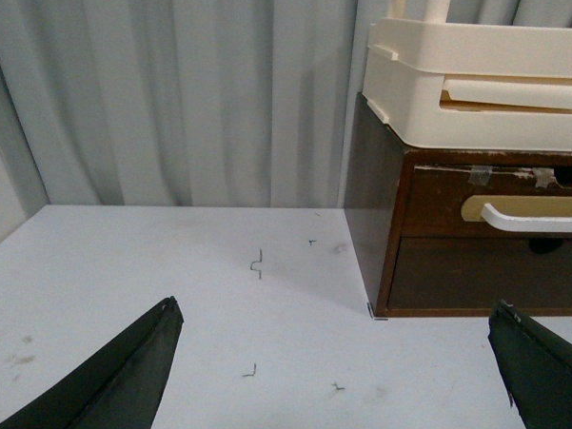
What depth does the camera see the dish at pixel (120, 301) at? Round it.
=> I don't see any dish in this image.
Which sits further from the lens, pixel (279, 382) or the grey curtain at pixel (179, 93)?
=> the grey curtain at pixel (179, 93)
